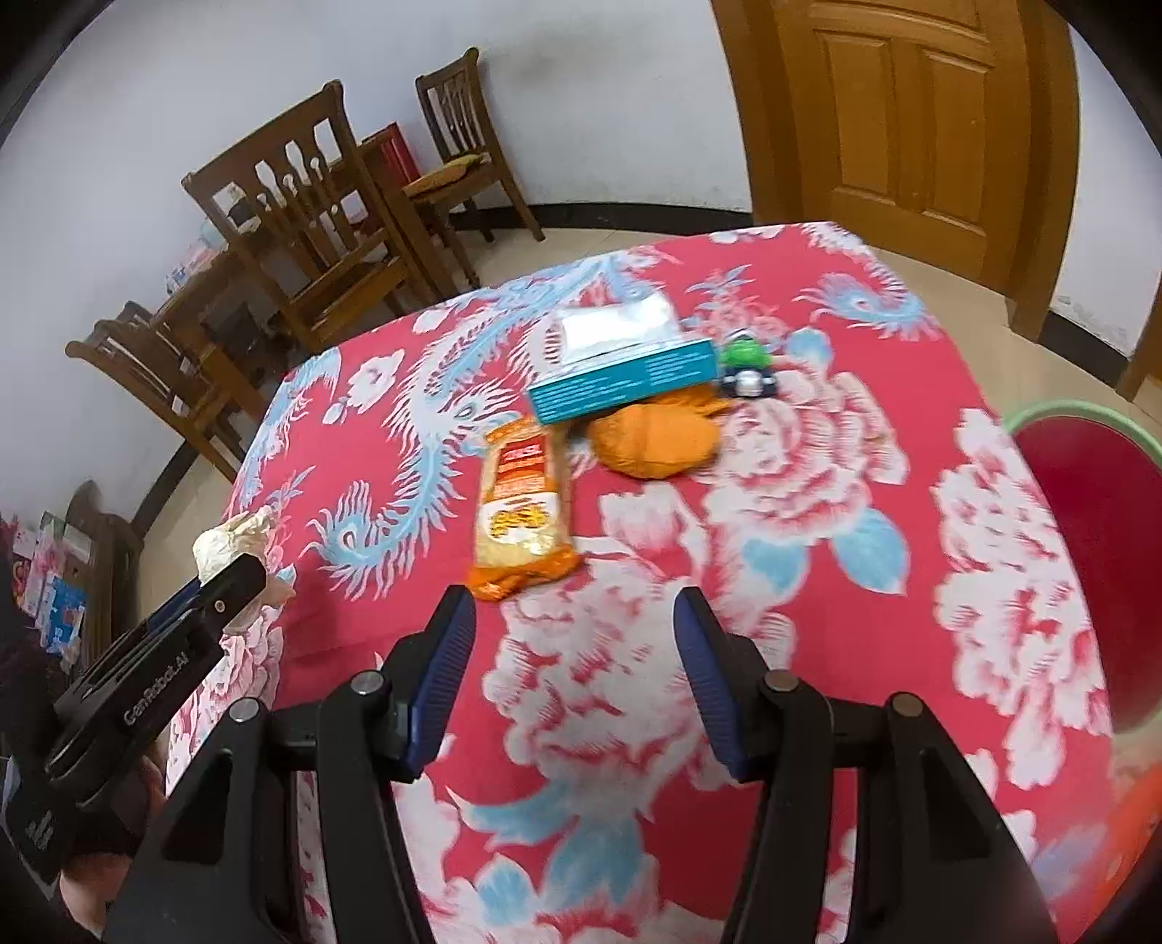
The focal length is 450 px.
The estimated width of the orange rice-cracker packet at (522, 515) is 4.1 cm.
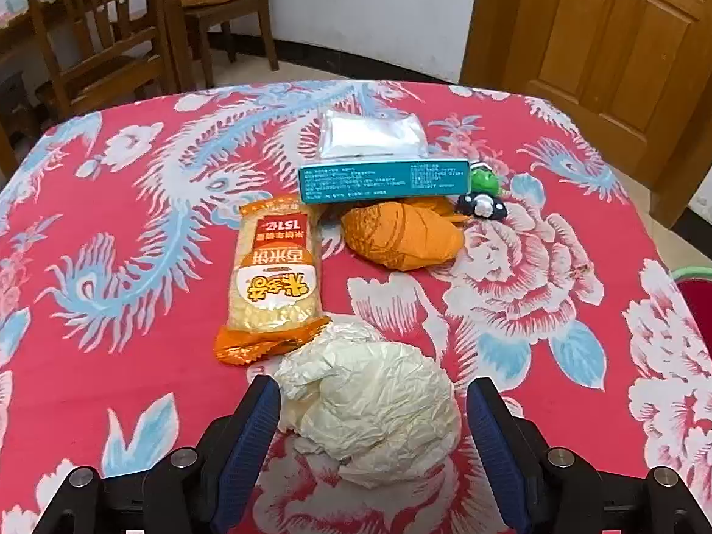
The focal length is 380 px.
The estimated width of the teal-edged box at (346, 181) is 2.1 cm.
